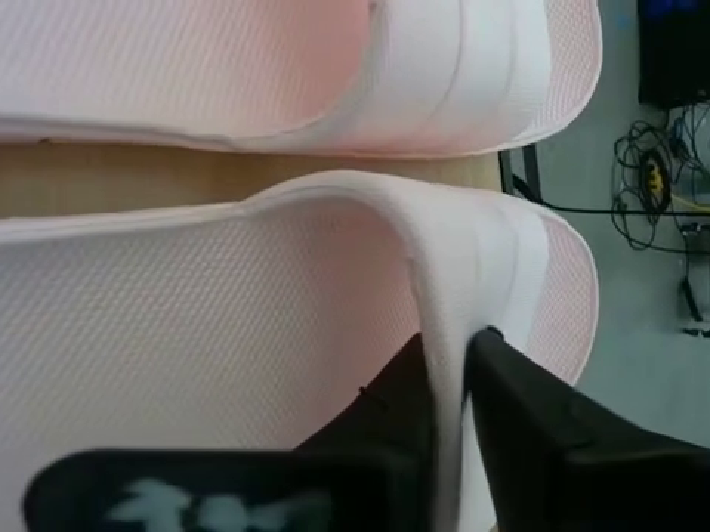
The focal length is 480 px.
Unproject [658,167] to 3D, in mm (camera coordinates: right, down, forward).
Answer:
(1370, -444, 2021)

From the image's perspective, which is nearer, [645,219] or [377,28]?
[377,28]

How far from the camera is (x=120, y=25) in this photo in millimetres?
94

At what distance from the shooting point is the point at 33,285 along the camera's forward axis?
8.5 cm

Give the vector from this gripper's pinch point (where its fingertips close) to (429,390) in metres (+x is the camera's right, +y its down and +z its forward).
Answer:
(-0.010, 0.000, -0.033)

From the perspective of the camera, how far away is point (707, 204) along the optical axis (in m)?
2.127

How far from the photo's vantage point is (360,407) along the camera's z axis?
68 mm

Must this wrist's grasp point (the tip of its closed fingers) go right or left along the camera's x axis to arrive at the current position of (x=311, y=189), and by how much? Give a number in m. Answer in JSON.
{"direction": "left", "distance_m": 0.030}

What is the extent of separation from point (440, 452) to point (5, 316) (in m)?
0.079

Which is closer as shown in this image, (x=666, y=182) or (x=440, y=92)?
(x=440, y=92)

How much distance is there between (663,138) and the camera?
6.784 ft

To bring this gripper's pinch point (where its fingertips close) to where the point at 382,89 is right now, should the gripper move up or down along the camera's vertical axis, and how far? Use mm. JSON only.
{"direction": "up", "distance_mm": 53}

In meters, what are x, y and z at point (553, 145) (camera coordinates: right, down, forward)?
(0.722, -0.437, 1.670)

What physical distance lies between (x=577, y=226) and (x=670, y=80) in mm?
819

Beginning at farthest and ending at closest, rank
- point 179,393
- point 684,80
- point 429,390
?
point 684,80 → point 179,393 → point 429,390

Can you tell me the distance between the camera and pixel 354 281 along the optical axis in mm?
103

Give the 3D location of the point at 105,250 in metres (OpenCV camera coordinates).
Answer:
(-0.044, -0.003, 0.091)

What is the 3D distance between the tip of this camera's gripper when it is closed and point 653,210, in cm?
234.6

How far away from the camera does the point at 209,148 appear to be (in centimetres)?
10.4

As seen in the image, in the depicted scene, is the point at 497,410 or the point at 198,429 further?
the point at 198,429

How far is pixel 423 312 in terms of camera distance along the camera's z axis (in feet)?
0.302

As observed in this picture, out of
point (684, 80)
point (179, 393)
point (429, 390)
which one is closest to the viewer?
point (429, 390)

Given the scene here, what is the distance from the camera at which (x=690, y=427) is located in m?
2.285

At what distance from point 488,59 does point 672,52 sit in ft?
7.705

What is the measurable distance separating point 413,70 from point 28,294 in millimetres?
78

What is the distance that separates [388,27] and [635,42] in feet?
7.897

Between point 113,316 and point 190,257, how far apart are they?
17mm
